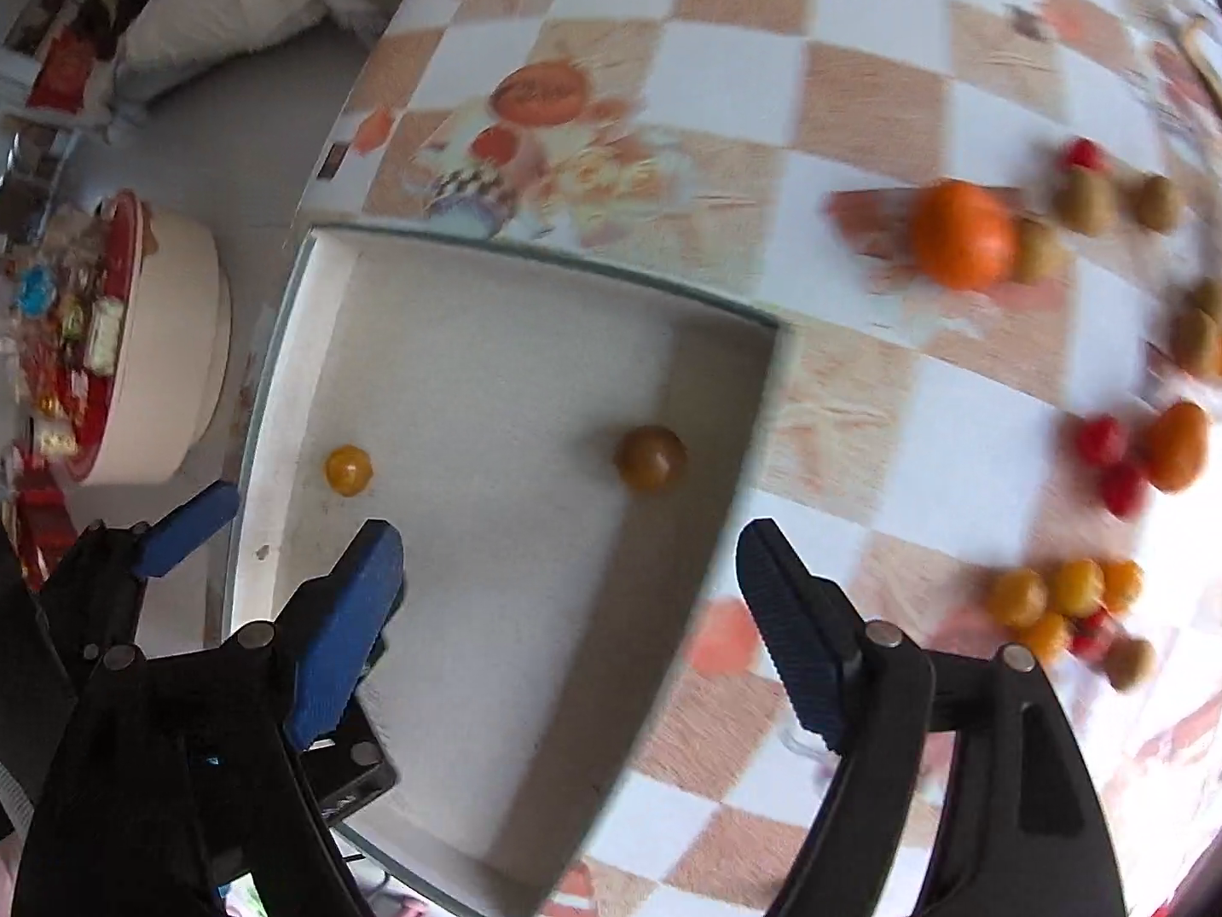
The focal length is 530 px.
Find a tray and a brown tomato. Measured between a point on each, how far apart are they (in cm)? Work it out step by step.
Tray: at (547, 266), depth ~ 18.0 cm
Brown tomato: at (651, 458), depth ~ 17.1 cm
Gap in the image plane ~ 7.4 cm
Depth gap = 18.0 - 17.1 = 0.9 cm
Distance = sqrt(gap in the image plane**2 + depth gap**2) = sqrt(7.4**2 + 0.9**2) = 7.5 cm
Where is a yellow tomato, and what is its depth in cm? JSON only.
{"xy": [349, 468], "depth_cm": 20.6}
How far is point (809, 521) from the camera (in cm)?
16.3
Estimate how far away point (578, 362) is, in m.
0.20
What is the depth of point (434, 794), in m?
0.20
